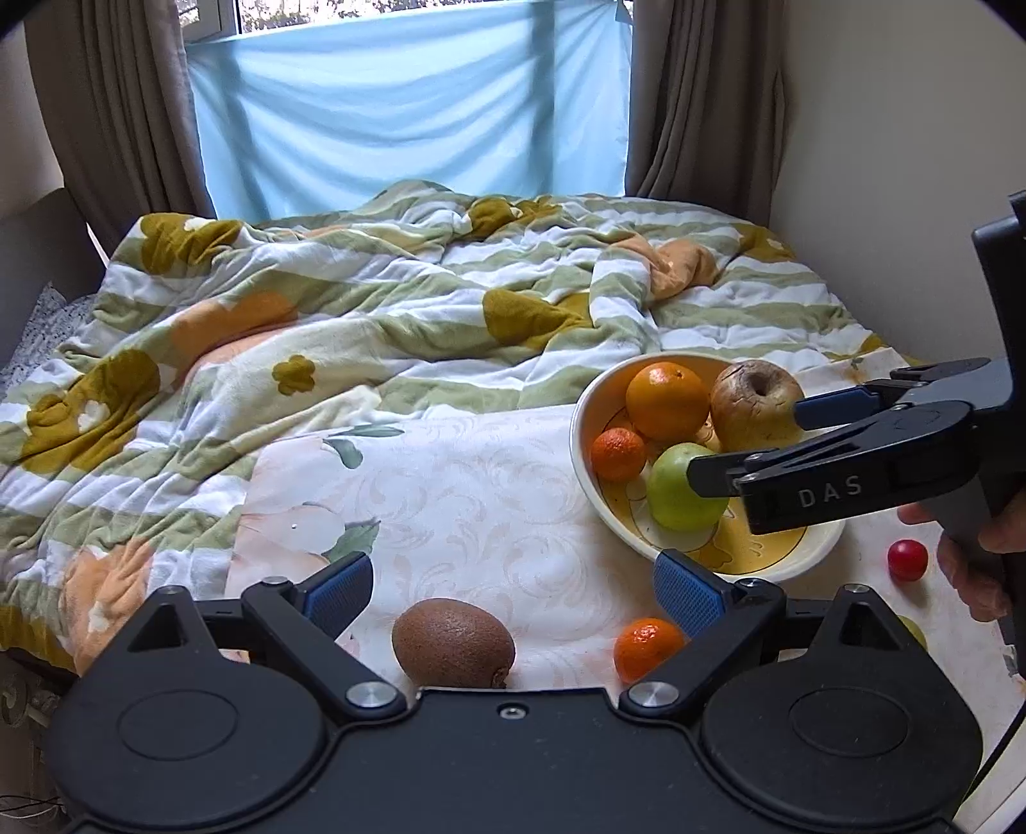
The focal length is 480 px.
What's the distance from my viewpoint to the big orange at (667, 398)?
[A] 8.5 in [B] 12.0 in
[B]
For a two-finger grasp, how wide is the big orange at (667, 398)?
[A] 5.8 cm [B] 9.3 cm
[A]
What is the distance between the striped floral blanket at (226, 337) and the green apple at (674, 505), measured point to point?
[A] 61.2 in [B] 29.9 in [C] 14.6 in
[B]
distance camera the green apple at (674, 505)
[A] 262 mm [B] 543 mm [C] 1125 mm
[A]
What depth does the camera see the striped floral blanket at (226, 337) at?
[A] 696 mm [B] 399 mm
[A]
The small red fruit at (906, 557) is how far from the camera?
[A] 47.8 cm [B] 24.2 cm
[B]
